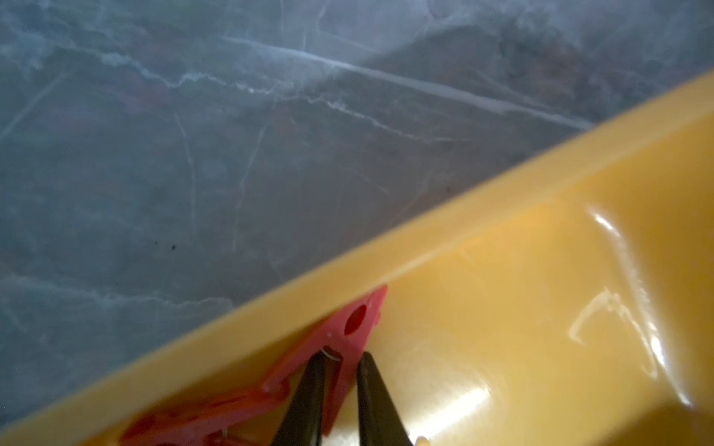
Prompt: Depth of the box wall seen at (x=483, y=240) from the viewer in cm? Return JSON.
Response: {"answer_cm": 10.3}

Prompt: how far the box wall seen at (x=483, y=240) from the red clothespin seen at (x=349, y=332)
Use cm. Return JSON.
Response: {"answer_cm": 6.4}

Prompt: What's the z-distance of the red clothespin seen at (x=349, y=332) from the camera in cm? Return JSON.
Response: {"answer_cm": 9.2}

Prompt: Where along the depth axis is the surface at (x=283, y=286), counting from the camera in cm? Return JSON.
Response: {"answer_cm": 9.7}

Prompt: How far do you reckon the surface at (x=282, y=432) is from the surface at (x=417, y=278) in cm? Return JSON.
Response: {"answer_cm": 6.5}

